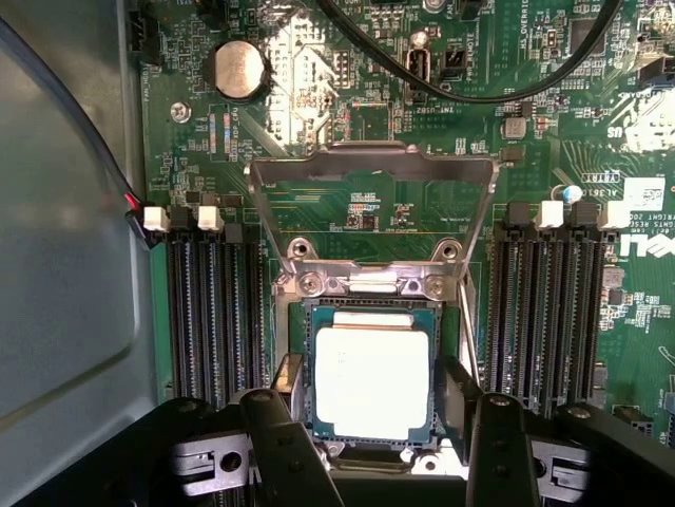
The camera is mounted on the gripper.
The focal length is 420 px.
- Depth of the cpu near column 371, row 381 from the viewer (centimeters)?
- 15.5 centimeters.
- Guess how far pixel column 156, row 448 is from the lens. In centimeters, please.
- 8.6 centimeters.
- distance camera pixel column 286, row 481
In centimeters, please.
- 7.2 centimeters.
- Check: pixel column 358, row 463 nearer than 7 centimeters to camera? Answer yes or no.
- No.
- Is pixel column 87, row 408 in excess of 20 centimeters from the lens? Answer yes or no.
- No.
